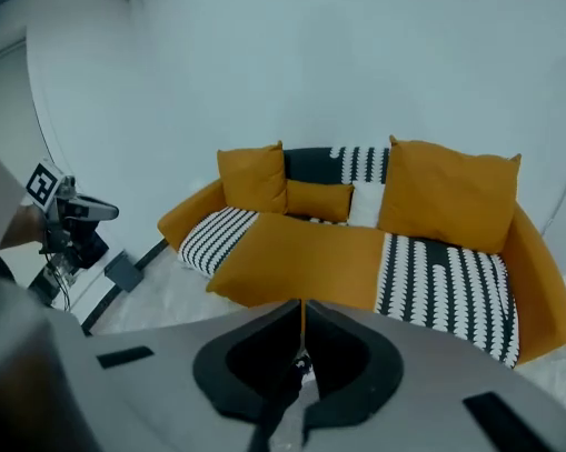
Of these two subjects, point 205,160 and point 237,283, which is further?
point 205,160

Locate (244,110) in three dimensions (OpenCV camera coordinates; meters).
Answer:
(-0.241, -0.666, 0.847)

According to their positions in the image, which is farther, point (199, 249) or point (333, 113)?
point (199, 249)

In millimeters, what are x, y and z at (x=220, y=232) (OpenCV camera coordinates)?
(-340, 38, 901)

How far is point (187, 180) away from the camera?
168.6 centimetres

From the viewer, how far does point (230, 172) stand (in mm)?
942

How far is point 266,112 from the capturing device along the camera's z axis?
79.2 cm

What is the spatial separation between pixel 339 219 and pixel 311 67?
2.315 ft

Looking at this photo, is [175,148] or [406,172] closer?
[406,172]

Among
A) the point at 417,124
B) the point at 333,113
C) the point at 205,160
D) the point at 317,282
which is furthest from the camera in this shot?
the point at 205,160

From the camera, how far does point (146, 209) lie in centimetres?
135.7

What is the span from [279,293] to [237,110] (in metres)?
1.007

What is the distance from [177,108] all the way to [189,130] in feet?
0.751

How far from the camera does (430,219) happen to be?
451 millimetres

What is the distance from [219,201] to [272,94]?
73.2 cm

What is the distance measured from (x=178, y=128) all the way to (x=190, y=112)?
28.3cm

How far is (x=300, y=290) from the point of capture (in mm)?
416

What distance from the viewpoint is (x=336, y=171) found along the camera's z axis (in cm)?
73.6

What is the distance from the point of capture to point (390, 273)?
46.7cm

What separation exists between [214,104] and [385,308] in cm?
138.1

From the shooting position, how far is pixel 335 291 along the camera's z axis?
0.384 m

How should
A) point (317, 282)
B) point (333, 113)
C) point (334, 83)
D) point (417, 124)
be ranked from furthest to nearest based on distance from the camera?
point (333, 113) → point (334, 83) → point (417, 124) → point (317, 282)

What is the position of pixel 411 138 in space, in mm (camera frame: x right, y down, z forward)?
(534, -367, 525)
